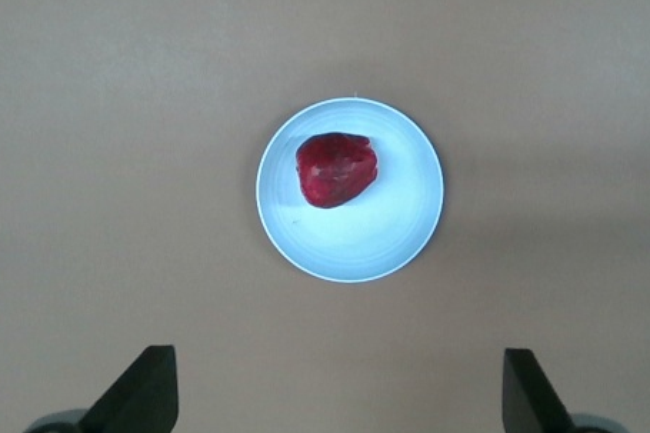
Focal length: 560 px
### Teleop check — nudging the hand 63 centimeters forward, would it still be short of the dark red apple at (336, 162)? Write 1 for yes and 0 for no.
0

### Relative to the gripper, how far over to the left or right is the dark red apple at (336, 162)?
Left by 2.7 centimeters

